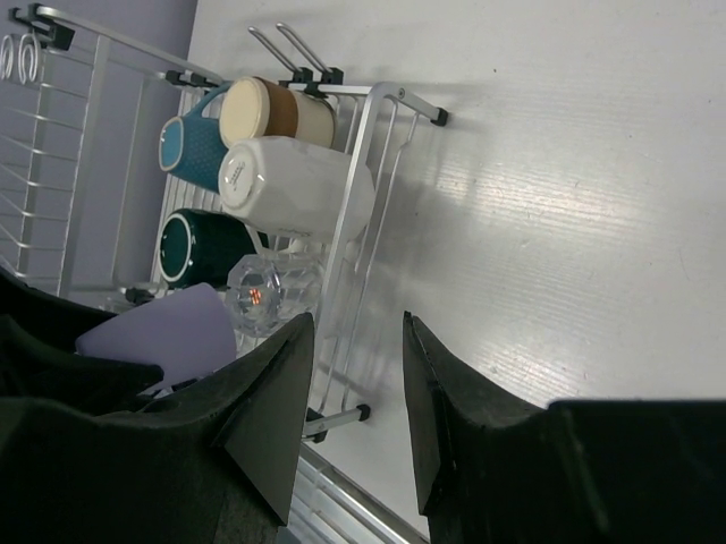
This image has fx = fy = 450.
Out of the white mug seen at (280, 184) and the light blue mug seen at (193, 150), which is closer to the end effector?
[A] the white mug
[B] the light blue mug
[A]
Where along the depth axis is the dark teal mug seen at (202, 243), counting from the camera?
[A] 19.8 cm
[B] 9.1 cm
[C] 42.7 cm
[C]
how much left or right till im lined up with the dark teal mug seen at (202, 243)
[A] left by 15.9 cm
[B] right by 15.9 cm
[A]
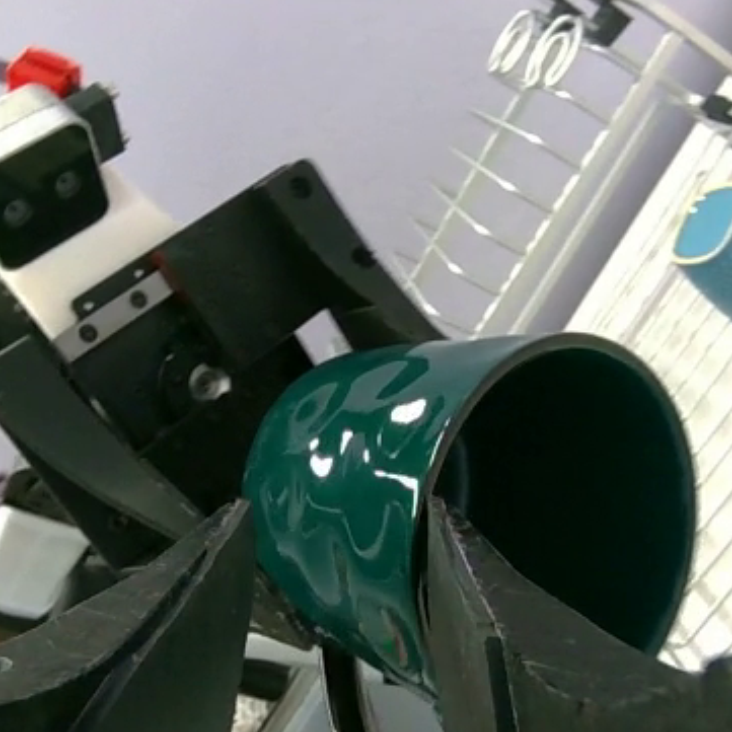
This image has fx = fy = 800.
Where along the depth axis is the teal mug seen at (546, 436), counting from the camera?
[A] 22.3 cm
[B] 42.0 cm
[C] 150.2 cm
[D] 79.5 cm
[A]
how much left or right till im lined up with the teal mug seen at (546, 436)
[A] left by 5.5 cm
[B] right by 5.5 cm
[B]
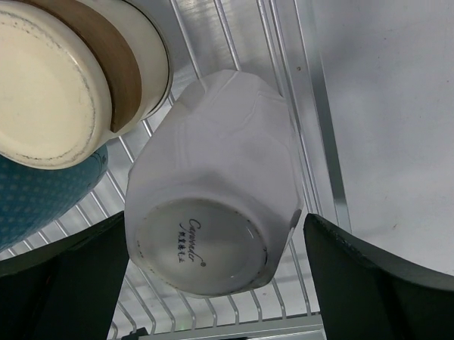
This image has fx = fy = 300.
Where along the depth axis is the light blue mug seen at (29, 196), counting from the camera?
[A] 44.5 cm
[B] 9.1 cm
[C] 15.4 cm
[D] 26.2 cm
[C]
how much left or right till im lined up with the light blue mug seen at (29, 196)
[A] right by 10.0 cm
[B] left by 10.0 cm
[B]
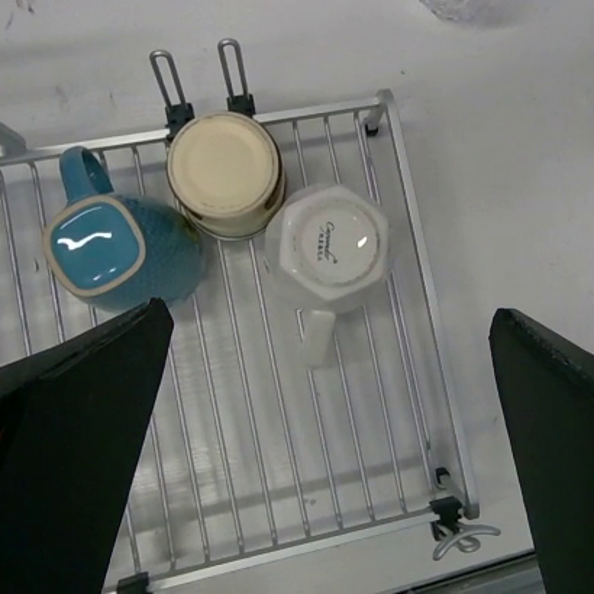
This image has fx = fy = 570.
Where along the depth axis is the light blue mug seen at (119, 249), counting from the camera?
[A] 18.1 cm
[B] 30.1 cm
[B]
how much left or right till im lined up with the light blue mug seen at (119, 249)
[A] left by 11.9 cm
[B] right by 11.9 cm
[A]
